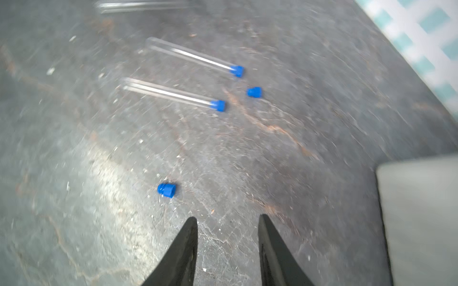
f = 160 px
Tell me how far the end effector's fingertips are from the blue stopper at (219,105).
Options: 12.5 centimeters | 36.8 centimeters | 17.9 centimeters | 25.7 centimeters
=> 17.9 centimeters
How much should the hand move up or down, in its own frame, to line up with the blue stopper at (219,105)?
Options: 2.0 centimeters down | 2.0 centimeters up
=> 2.0 centimeters up
